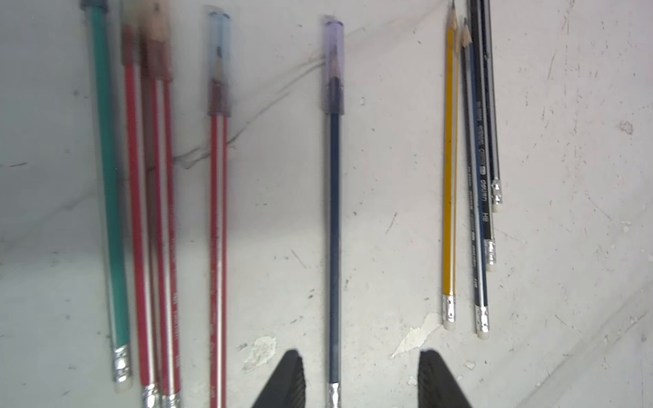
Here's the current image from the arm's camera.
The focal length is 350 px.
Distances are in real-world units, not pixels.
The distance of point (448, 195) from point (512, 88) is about 84 millimeters.
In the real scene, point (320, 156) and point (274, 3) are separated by 79 millimeters, point to point.
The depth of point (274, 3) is 184 millimeters.
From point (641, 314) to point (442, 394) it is 284 millimeters.
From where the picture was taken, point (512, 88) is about 220 millimeters away.
